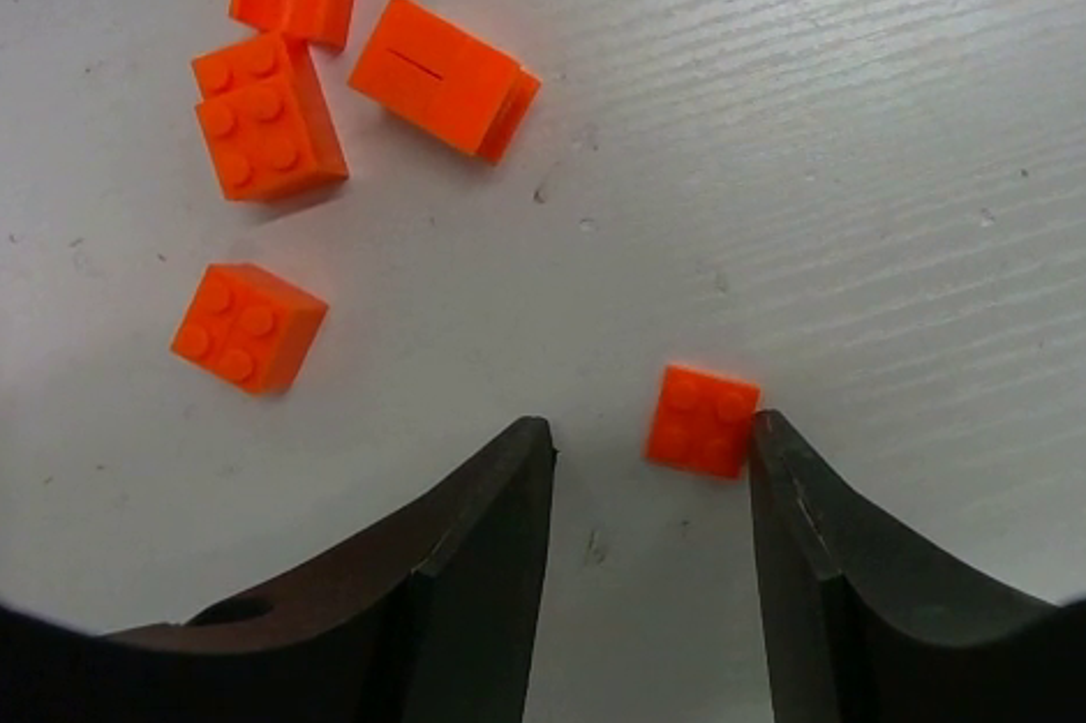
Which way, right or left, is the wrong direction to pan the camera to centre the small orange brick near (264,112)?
right
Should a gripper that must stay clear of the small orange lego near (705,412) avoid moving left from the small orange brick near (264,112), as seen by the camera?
no
